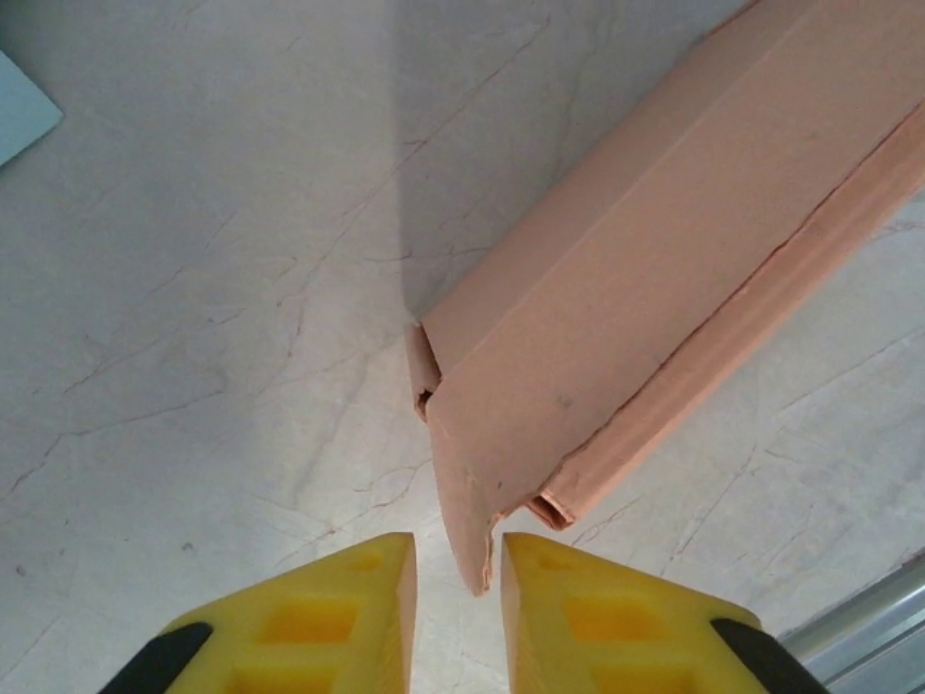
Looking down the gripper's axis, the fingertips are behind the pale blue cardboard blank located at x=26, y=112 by 13 centimeters.
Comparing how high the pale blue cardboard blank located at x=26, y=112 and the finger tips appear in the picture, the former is higher.
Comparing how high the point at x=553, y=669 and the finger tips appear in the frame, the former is lower.
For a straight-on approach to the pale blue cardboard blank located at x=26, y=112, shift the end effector 14 centimeters left and 6 centimeters up.
